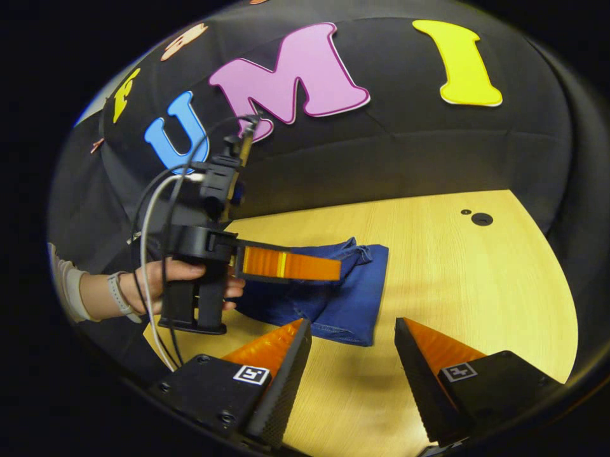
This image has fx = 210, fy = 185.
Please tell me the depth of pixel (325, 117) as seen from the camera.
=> About 0.396 m from the camera.
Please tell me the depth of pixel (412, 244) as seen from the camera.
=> About 0.377 m from the camera.
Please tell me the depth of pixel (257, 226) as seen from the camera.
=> About 0.742 m from the camera.
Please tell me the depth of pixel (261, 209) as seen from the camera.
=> About 0.714 m from the camera.
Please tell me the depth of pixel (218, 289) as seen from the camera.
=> About 0.205 m from the camera.
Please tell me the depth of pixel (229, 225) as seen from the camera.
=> About 0.897 m from the camera.
